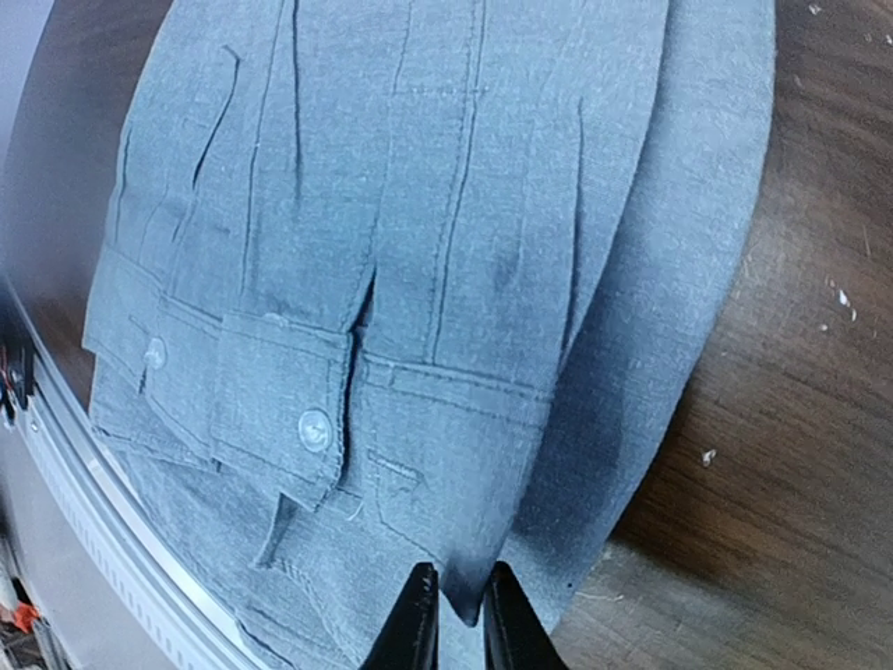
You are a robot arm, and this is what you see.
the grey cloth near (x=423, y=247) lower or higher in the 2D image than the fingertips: higher
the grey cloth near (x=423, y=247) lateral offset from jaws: left by 0.4 inches
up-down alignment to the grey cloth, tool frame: up by 2.4 inches
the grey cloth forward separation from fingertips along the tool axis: 1.9 inches
